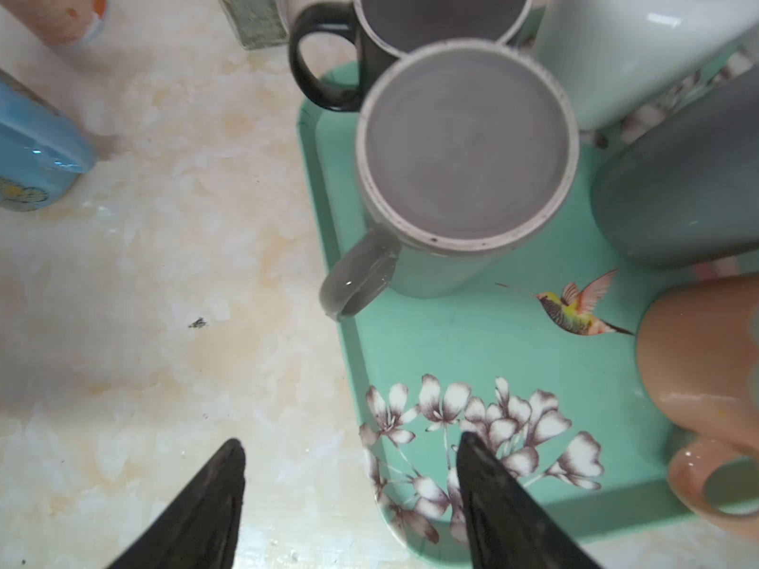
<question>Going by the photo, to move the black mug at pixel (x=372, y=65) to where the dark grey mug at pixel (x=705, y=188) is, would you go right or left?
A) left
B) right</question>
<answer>B) right</answer>
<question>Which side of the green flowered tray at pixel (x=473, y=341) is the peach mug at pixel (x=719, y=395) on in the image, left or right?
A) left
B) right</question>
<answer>B) right</answer>
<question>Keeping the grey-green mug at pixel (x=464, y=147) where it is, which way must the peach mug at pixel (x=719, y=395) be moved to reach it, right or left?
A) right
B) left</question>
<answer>B) left</answer>
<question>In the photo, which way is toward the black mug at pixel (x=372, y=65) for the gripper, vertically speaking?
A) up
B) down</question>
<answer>A) up</answer>
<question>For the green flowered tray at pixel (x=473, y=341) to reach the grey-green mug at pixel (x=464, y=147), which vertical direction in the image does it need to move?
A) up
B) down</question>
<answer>A) up</answer>
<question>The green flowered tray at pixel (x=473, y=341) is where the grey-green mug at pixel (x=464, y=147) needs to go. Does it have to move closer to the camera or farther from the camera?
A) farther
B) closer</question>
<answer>A) farther</answer>
